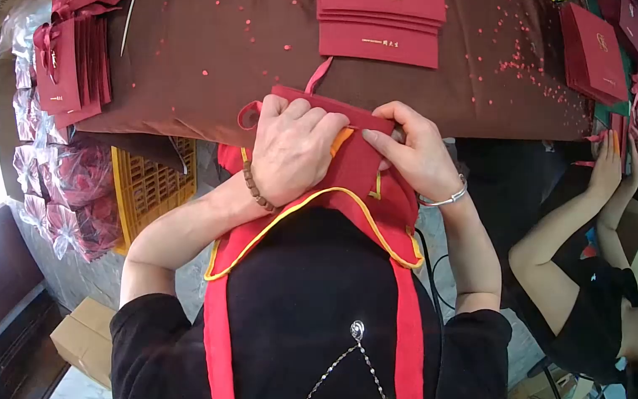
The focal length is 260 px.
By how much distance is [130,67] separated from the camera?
0.808 feet

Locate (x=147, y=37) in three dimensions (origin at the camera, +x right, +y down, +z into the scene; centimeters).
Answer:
(-22.0, -21.7, 23.3)

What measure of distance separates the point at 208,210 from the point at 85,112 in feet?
0.831

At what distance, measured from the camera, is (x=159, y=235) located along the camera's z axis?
0.234 m

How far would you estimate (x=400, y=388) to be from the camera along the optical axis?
0.138 metres

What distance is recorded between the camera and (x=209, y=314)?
0.569 feet

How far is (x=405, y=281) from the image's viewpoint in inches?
7.64

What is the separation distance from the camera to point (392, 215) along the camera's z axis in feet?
1.096

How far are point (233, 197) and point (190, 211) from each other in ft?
0.179

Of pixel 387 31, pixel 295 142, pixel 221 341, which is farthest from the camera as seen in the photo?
pixel 387 31

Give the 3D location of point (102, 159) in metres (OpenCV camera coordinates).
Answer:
(-0.444, -0.085, 0.388)

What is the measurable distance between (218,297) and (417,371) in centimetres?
16.4

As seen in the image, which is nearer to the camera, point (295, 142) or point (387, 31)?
point (295, 142)

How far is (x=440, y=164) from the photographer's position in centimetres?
22.6

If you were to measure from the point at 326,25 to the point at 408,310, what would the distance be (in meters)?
0.285

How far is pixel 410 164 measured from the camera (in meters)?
0.234

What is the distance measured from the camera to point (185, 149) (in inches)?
30.45

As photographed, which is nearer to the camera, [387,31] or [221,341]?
[221,341]

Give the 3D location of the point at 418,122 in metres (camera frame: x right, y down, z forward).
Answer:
(0.097, -0.073, 0.229)

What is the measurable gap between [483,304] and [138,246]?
1.367 feet

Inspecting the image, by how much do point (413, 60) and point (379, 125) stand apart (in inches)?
3.67

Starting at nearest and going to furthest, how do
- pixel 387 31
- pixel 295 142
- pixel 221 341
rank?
1. pixel 221 341
2. pixel 295 142
3. pixel 387 31
